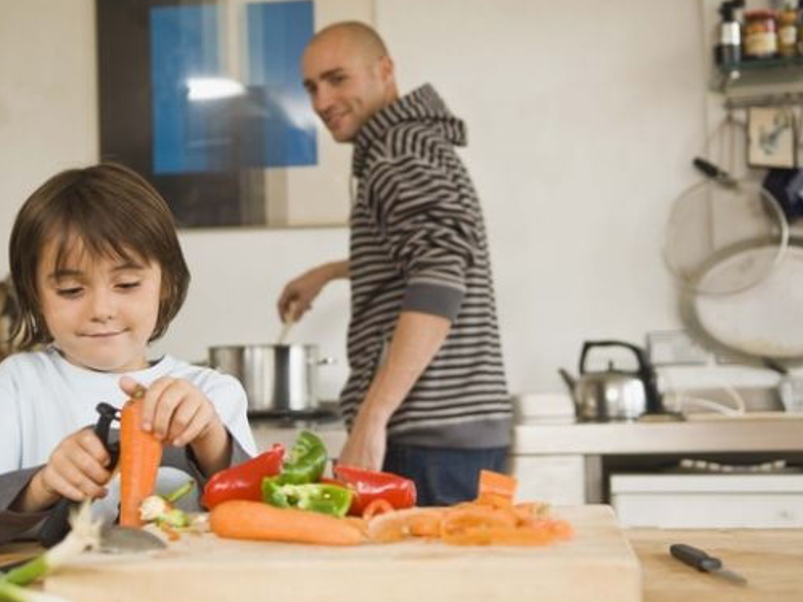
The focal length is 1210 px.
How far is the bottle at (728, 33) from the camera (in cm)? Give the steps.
Edge pixels: (732, 0), (727, 70)
Physical size ≈ 15.5 cm
Apparent size = √((732 - 727)² + (70 - 0)²) = 70 px
Depth = focal length · physical size / apparent size = 1210 · 15.5 / 70 = 267.9 cm
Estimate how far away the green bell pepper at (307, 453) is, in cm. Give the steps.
Edge pixels: (304, 430), (303, 483)
Physical size ≈ 4.6 cm
Apparent size = √((304 - 303)² + (483 - 430)²) = 53 px
Depth = focal length · physical size / apparent size = 1210 · 4.6 / 53 = 105.0 cm
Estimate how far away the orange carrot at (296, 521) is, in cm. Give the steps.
Edge pixels: (207, 519), (363, 531)
Physical size ≈ 12.0 cm
Apparent size = √((363 - 207)² + (531 - 519)²) = 156 px
Depth = focal length · physical size / apparent size = 1210 · 12.0 / 156 = 93.1 cm
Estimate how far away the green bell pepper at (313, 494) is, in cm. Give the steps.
Edge pixels: (262, 487), (352, 502)
Physical size ≈ 7.6 cm
Apparent size = √((352 - 262)² + (502 - 487)²) = 91 px
Depth = focal length · physical size / apparent size = 1210 · 7.6 / 91 = 101.1 cm
